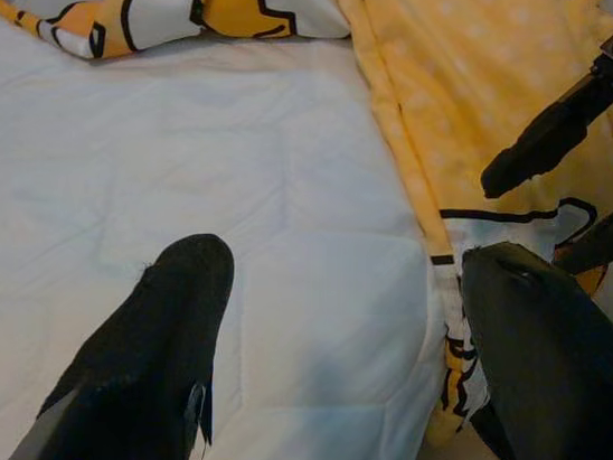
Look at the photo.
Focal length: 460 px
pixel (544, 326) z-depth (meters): 0.072
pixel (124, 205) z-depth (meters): 0.318
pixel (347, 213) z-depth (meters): 0.306
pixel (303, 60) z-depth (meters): 0.365
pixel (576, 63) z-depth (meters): 0.321
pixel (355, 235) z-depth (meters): 0.300
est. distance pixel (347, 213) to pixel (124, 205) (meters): 0.154
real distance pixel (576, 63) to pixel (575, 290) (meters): 0.314
